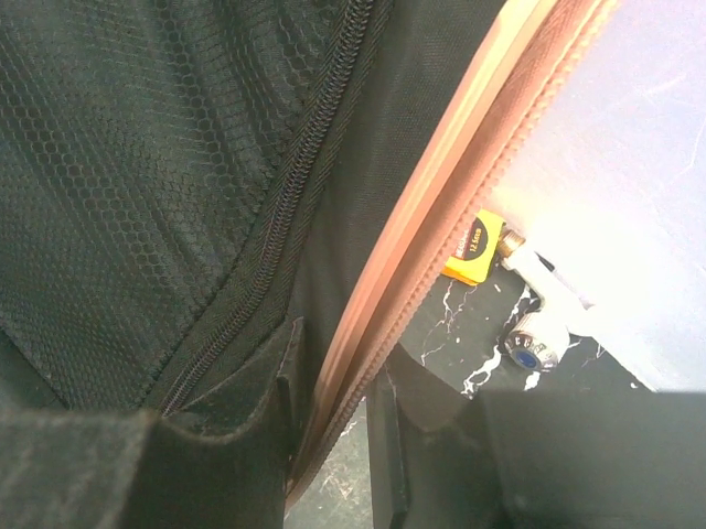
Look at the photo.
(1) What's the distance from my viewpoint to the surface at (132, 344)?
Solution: Around 20.1 centimetres.
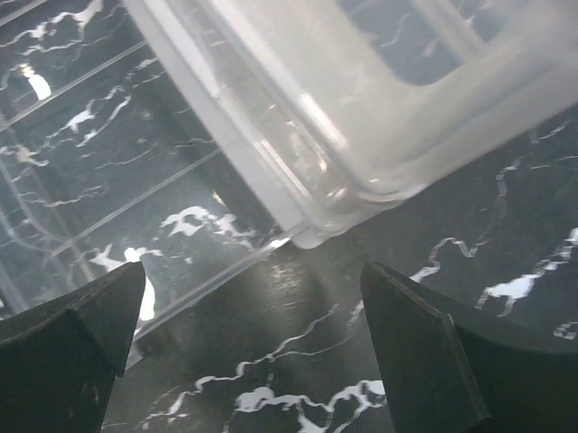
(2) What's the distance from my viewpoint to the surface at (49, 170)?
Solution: Around 22.0 centimetres.
